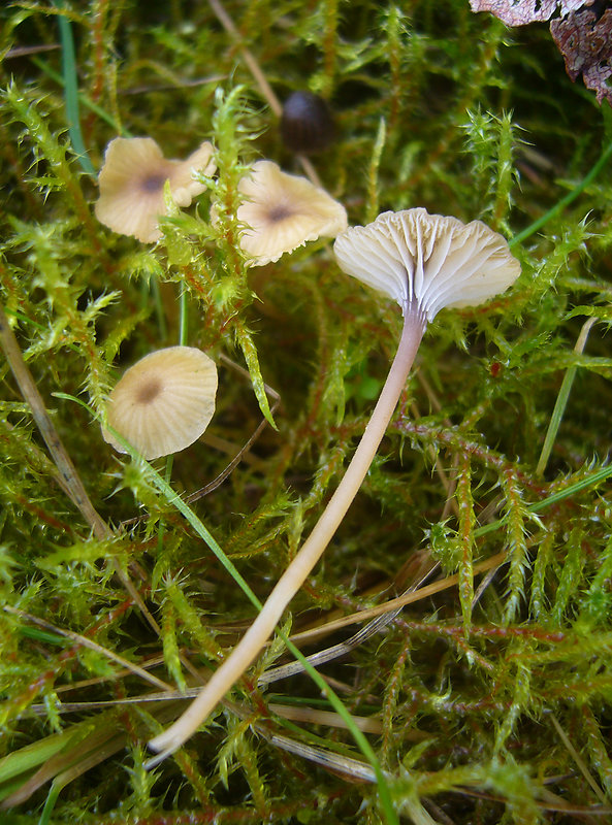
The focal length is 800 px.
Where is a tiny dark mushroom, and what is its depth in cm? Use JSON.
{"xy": [307, 124], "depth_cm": 7.7}
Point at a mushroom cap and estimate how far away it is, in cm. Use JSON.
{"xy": [428, 259], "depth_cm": 6.3}
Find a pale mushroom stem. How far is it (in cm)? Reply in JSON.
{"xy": [307, 550], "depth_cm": 5.8}
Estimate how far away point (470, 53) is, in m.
0.076
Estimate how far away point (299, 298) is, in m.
0.077
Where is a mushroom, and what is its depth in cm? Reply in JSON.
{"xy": [418, 291], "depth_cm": 6.4}
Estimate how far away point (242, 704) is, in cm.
5.9
